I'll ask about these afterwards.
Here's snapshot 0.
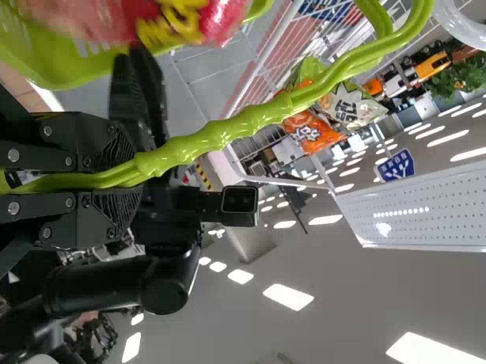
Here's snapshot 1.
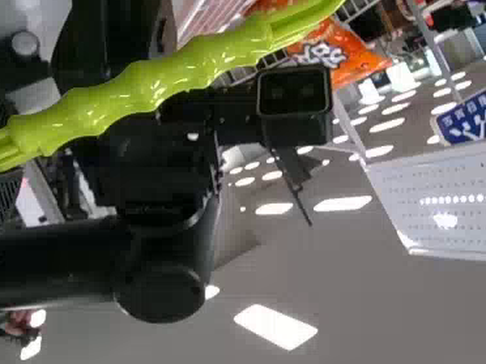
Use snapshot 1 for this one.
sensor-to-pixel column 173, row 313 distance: 0.394 m
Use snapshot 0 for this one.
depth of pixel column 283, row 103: 0.150 m
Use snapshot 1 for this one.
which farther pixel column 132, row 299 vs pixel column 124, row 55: pixel column 132, row 299
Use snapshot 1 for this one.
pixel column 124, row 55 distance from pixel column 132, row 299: 0.205 m
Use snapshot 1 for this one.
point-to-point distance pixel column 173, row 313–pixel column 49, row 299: 0.102 m
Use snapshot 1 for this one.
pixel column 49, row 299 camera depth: 0.402 m
